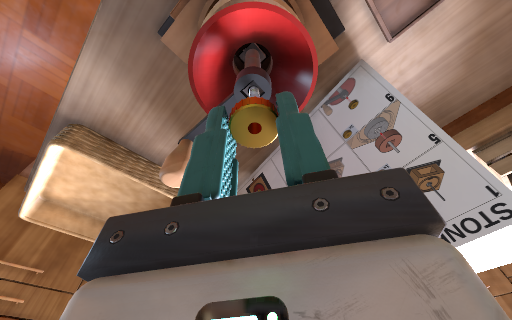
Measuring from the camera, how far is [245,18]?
176mm

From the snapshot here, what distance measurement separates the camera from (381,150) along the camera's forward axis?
1.187ft

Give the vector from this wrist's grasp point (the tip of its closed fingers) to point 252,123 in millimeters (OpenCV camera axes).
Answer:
(-1, 3, 2)

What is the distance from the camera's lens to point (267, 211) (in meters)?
0.063

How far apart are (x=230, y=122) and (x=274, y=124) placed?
2.7cm

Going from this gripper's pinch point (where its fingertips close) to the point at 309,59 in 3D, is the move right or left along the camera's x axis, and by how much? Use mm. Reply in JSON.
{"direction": "right", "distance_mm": 46}

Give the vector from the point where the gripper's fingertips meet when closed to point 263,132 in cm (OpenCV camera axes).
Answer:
(0.6, 1.0, -0.8)

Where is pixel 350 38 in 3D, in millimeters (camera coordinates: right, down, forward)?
(155, -199, 372)

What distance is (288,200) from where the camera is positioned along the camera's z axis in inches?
2.55

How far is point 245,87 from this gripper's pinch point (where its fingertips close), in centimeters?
4.3

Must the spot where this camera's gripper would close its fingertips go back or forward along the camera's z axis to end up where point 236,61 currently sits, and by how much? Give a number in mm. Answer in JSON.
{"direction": "forward", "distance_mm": 102}

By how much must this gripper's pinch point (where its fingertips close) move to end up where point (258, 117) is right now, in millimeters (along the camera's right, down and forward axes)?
(2, 2, -15)

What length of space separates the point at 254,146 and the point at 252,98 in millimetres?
31

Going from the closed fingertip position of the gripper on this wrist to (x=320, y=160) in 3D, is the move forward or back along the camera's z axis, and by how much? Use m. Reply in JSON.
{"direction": "back", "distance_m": 0.064}

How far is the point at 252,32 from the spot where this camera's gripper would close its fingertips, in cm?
9.5

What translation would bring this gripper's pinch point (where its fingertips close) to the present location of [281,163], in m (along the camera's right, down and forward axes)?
(0.057, 0.035, 0.348)

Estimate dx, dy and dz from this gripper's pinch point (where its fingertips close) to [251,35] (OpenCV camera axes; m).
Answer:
(-0.003, -0.083, 0.051)

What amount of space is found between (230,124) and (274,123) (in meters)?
0.027

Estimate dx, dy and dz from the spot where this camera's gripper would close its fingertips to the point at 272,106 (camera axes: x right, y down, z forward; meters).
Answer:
(0.011, -0.005, -0.013)

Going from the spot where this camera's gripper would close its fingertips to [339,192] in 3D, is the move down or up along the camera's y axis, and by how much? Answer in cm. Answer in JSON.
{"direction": "down", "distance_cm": 3.7}
